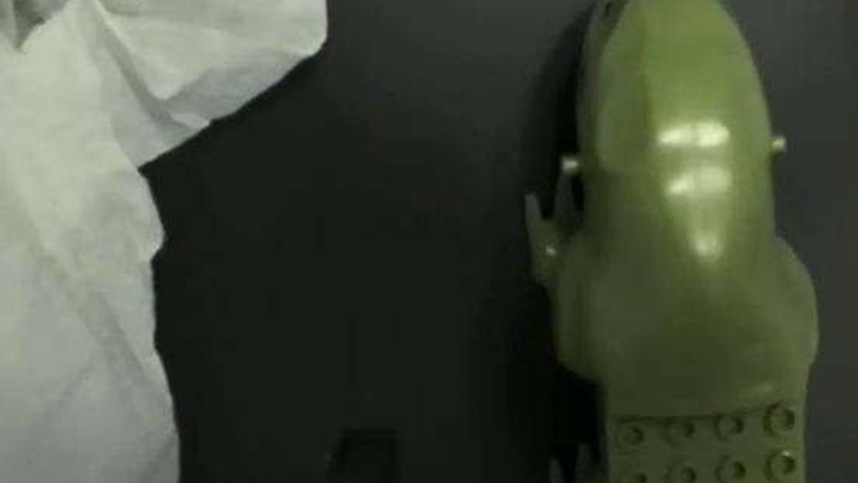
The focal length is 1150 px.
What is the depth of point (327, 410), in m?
0.24
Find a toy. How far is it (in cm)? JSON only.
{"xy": [683, 313], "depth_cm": 18.6}
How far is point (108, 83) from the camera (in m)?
0.20
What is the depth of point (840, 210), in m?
0.23
